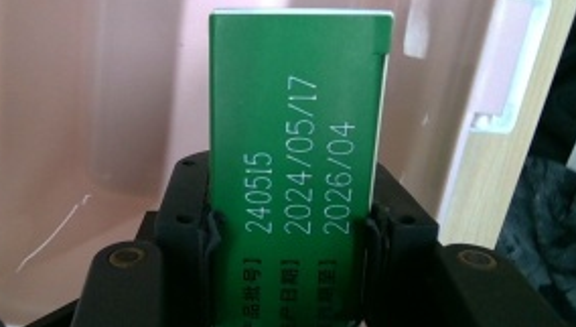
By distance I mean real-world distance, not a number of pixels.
**Question:** Estimate the distance that separates the spot at (118, 153) and the spot at (110, 70).
**Answer:** about 0.048m

**Question:** Along the viewing direction, how far away is the spot at (110, 70)?
**Answer:** about 0.238m

**Question:** What distance separates the spot at (303, 238) from the camera?
**Answer:** about 0.085m

**Question:** i need the depth for the spot at (205, 220)
**Answer:** about 0.081m

**Question:** Tell me how far into the scene the spot at (118, 153) sits, measured from the camera.
**Answer:** about 0.251m

**Question:** The spot at (181, 279) and the spot at (501, 88): distance?
**Answer:** about 0.105m

**Question:** how far the spot at (303, 238) from the spot at (471, 41)
**Answer:** about 0.086m

